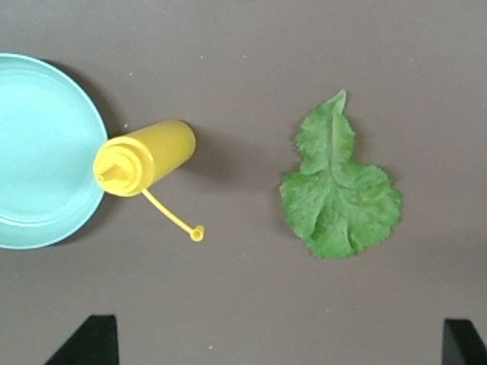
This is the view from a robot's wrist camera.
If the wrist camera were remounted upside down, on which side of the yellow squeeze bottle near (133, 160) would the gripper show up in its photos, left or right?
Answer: Left
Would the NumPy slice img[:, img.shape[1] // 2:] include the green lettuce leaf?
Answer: Yes
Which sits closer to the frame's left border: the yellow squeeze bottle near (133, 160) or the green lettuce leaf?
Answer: The yellow squeeze bottle
